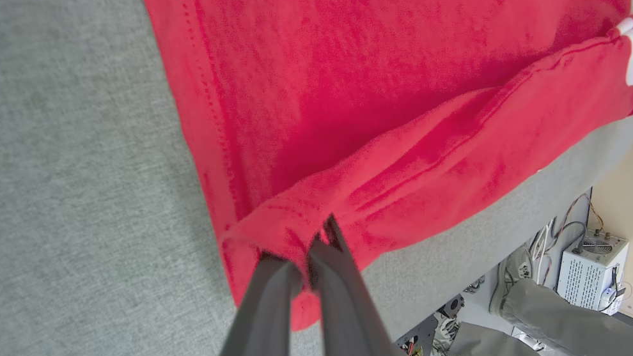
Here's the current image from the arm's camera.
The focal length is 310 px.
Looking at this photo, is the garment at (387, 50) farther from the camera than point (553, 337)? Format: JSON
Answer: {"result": false}
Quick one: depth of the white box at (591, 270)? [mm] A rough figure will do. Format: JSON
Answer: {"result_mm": 1184}
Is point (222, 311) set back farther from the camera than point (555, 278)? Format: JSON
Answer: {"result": false}
